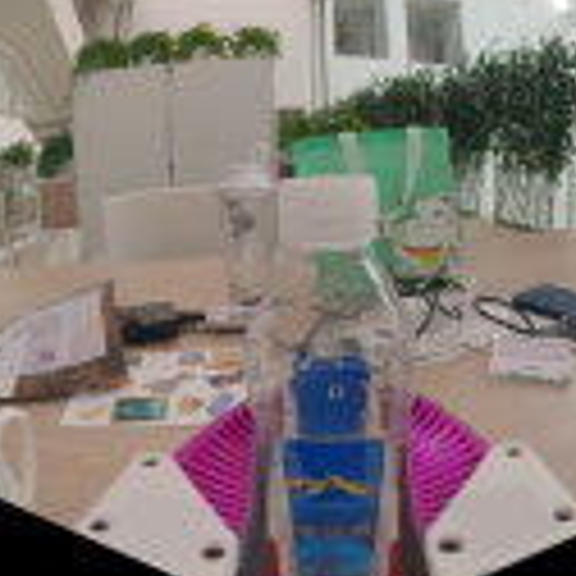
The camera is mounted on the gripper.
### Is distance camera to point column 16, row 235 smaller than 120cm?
nope

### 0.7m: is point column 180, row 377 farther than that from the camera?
nope

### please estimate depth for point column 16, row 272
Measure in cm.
86.0cm

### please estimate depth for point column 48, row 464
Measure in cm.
26.1cm

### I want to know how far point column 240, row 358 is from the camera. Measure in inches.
18.0in

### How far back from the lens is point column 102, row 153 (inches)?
100.5in

